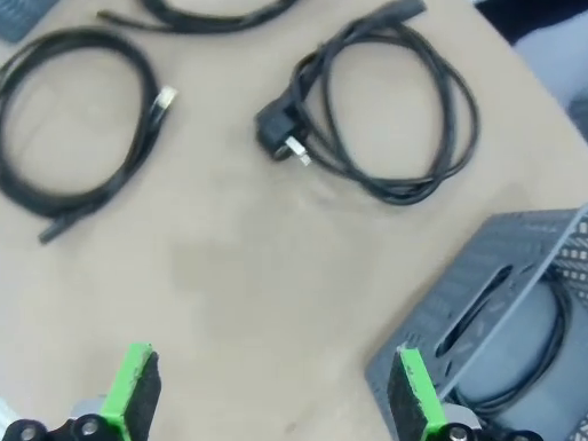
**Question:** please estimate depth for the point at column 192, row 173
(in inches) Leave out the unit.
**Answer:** 12.9

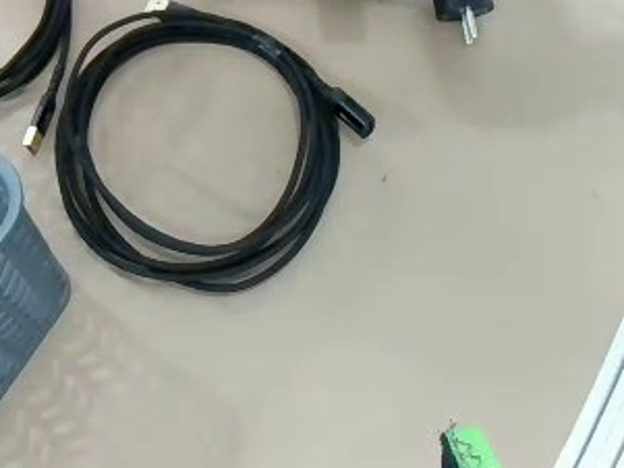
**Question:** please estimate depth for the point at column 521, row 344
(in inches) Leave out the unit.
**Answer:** 15.9

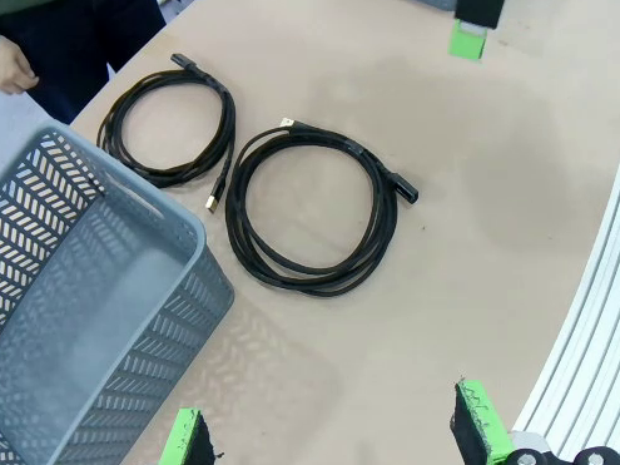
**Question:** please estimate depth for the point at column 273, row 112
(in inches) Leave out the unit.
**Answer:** 19.2

